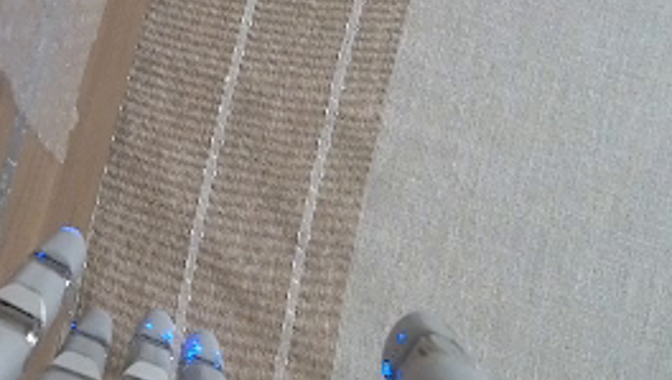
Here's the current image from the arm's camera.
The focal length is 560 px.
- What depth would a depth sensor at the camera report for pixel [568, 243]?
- 681 millimetres.
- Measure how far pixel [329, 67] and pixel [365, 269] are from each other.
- 200 millimetres.
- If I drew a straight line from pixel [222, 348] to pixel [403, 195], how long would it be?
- 241 millimetres.
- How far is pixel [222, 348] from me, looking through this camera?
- 534 millimetres.
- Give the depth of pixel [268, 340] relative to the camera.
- 554 millimetres.
